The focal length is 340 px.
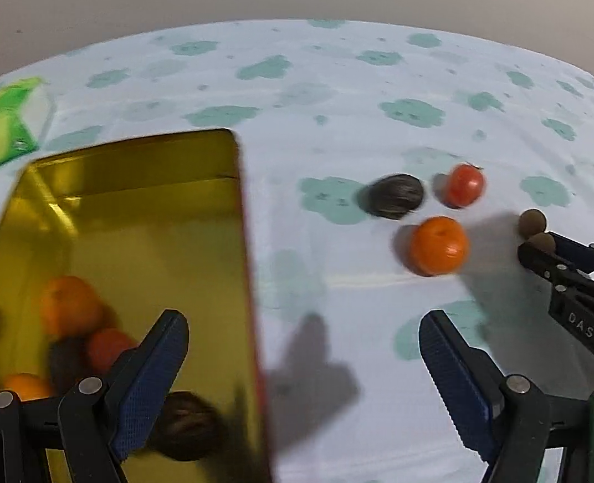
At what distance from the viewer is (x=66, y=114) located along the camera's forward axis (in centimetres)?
31.2

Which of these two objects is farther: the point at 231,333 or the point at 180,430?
the point at 231,333

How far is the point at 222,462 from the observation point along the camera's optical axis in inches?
5.83

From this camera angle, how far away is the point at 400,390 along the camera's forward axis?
0.172 metres

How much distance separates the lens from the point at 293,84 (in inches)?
13.26

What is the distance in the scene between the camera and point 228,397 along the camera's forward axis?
6.64 inches

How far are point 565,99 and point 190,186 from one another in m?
0.562

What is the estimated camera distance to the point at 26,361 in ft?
0.538

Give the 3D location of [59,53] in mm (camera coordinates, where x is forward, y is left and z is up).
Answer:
(811, 808, 615)

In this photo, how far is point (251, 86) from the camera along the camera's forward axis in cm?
33.3

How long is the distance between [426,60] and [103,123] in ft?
1.344

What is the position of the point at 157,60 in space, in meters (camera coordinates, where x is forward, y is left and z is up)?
(0.374, 0.183, 0.232)

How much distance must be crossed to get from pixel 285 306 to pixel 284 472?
0.096 metres

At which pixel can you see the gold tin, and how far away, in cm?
(128, 178), 23.5 cm

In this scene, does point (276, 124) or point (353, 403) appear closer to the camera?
point (353, 403)

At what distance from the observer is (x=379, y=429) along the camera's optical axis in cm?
16.0

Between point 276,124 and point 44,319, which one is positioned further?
point 276,124

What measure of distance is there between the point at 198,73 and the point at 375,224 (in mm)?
277
